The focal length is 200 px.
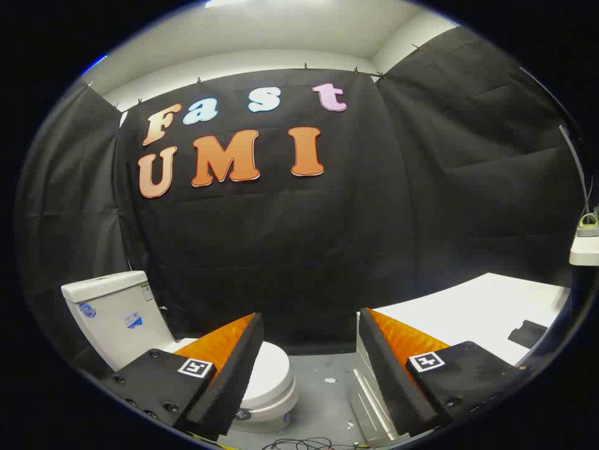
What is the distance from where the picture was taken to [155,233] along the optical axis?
1.092m

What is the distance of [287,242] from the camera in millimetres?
1074

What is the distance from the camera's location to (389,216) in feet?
3.485

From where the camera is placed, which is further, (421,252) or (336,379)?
(421,252)

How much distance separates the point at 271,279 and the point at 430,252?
2.952ft

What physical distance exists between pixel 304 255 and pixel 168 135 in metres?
1.321

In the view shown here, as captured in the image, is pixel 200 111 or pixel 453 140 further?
pixel 200 111

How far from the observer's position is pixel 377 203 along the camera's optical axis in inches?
42.10

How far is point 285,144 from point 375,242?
32.08 inches

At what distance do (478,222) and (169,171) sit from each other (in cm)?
182.3

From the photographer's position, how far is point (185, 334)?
1.105m

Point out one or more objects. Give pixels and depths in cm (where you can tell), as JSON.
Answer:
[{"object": "black cloth wall", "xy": [310, 250], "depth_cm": 107.4}, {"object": "grey floor", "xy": [329, 387]}, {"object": "white table", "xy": [485, 312]}, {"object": "toilet", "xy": [263, 387]}, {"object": "tank", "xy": [113, 312]}]

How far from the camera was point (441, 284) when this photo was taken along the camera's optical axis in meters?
0.914

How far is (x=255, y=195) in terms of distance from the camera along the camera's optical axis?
108.0 cm

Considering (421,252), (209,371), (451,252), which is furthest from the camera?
(421,252)

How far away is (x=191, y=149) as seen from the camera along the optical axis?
3.554 ft

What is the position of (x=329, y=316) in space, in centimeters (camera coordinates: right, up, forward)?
(16.7, -60.5, 106.3)

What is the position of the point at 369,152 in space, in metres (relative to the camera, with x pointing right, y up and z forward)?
(0.404, 0.489, 1.081)
